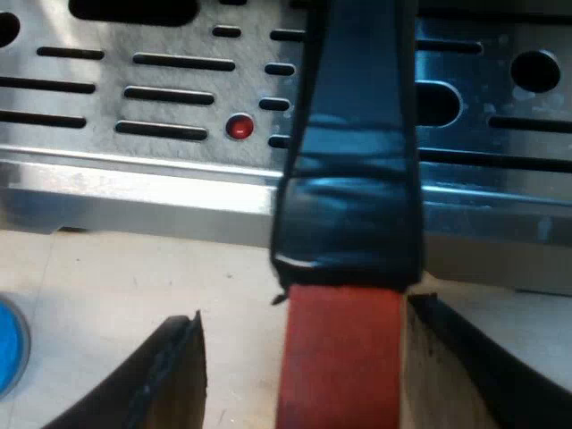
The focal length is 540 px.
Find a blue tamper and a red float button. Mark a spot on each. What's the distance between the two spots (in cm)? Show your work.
Blue tamper: at (7, 344), depth ≈ 23.7 cm
Red float button: at (239, 126), depth ≈ 21.7 cm
Difference in the image plane ≈ 13.6 cm
Depth difference = 23.7 - 21.7 = 2.0 cm
Total distance = sqrt(difference in the image plane^2 + depth difference^2) = sqrt(13.6^2 + 2.0^2) = 13.7 cm
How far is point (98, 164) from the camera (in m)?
0.214
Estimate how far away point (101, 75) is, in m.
0.226
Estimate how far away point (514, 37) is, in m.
0.220
